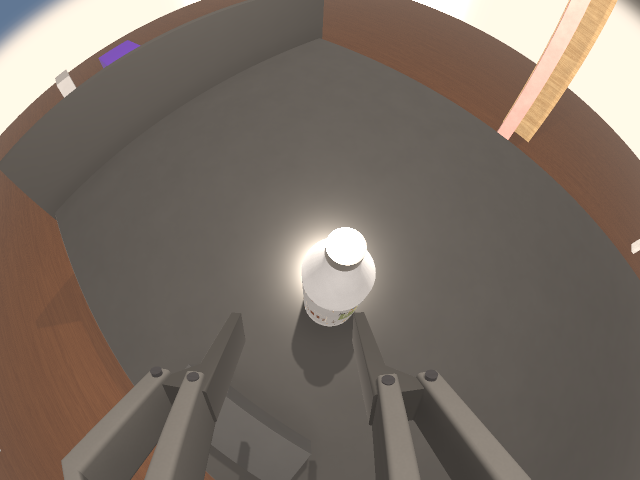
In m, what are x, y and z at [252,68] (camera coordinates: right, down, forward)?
(-0.171, -0.435, 0.596)

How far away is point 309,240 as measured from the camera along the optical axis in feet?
1.289

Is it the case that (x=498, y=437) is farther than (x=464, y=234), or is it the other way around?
(x=464, y=234)

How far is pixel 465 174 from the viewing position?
46.4 centimetres

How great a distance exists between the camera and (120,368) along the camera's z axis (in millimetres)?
887

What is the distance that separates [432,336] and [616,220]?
101.70 inches

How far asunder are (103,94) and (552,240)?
2.982ft

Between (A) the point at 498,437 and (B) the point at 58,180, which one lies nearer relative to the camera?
(A) the point at 498,437

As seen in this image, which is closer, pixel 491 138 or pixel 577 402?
pixel 577 402

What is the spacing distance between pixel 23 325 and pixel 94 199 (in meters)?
1.478

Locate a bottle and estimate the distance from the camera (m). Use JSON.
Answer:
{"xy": [334, 281], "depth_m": 0.216}

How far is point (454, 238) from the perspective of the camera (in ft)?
1.323

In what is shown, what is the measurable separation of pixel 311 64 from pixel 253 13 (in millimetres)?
201

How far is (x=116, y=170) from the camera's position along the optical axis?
44.5 cm

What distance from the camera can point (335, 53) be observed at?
0.641 metres

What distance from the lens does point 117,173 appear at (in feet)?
1.449

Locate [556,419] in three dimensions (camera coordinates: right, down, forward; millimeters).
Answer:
(391, 296, 267)

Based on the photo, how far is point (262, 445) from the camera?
0.745 feet
